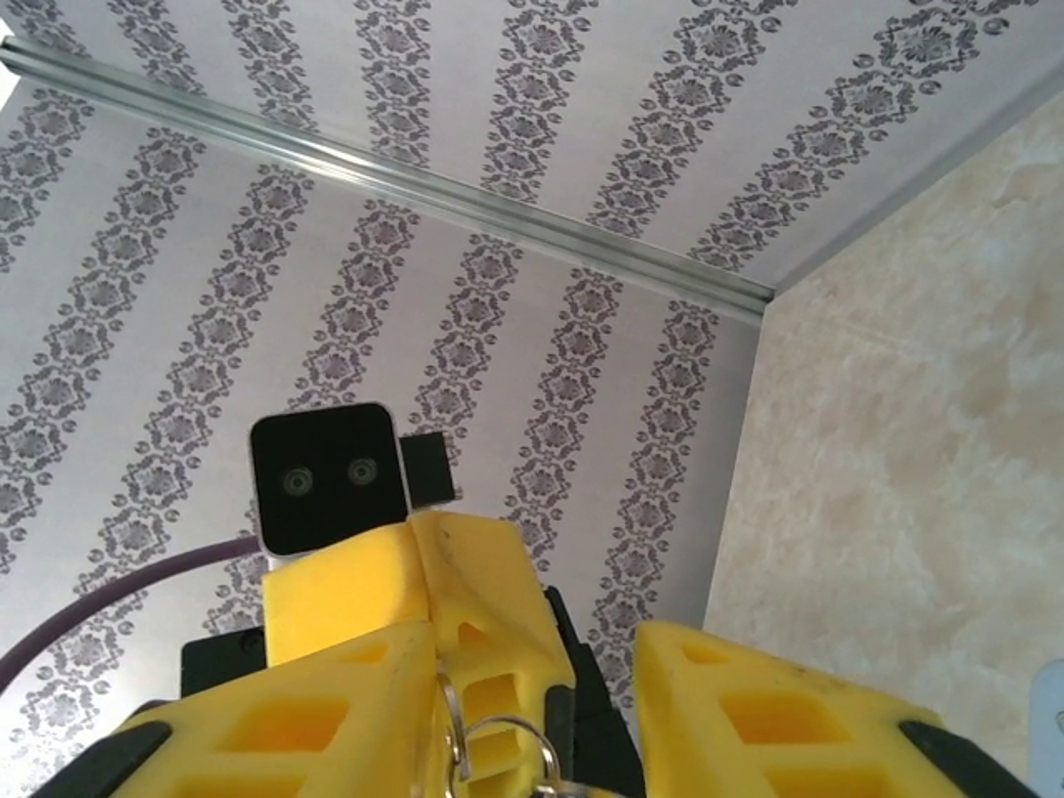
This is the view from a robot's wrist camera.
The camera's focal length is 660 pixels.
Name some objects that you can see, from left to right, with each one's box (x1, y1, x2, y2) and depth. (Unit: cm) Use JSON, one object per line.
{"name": "silver metal rail", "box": [0, 37, 773, 316], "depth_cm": 81.3}
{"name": "black camera", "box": [249, 404, 412, 557], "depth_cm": 19.0}

